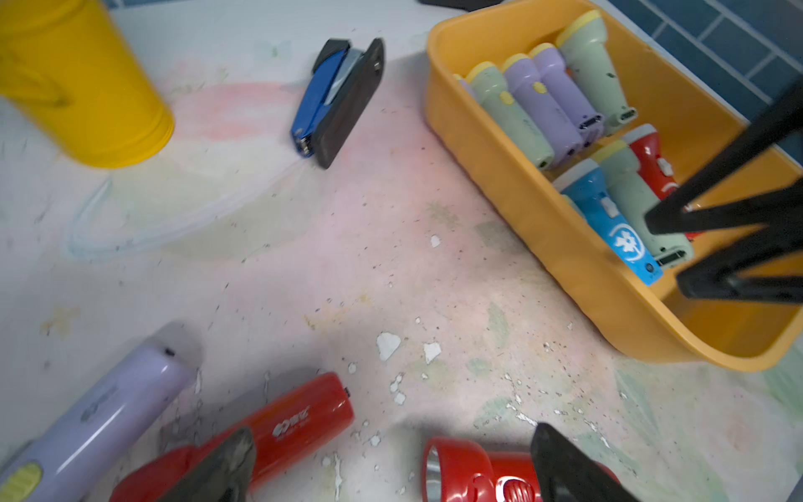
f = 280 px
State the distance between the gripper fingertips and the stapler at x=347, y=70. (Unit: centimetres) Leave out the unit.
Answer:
31.6
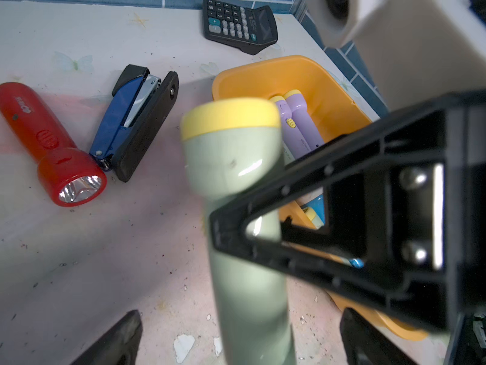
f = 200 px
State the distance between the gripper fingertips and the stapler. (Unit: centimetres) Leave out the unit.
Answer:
25.6
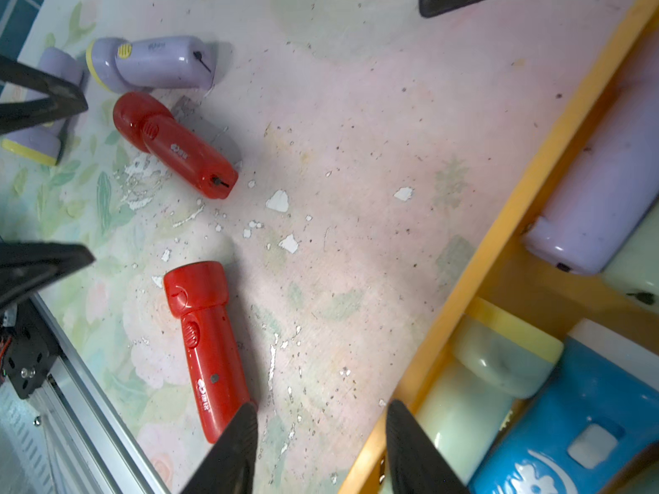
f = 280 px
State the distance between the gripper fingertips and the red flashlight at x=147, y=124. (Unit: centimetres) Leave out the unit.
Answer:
25.6
